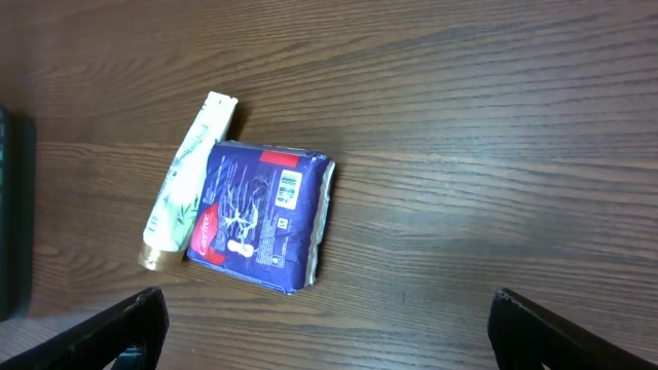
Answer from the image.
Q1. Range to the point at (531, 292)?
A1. 27.2 centimeters

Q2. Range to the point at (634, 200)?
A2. 25.2 centimeters

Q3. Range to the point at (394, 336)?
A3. 31.0 centimeters

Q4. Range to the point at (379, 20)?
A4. 33.6 centimeters

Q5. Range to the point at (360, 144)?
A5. 33.5 centimeters

